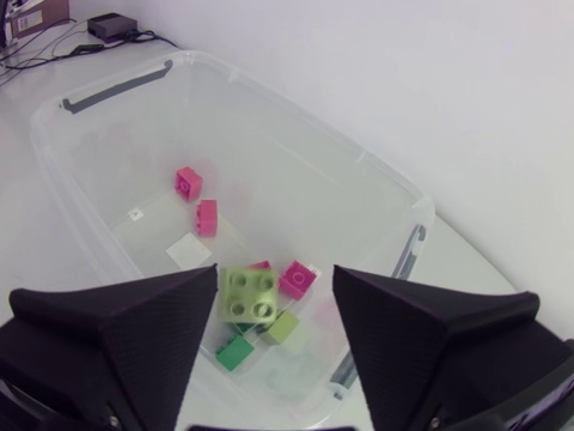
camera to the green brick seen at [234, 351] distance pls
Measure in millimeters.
216 millimeters
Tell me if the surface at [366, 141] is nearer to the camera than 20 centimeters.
no
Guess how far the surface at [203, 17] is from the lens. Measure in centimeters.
53.0 centimeters
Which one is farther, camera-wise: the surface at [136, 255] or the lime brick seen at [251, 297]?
the surface at [136, 255]
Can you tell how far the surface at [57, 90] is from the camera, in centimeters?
41.0 centimeters
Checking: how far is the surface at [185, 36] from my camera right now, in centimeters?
60.3 centimeters
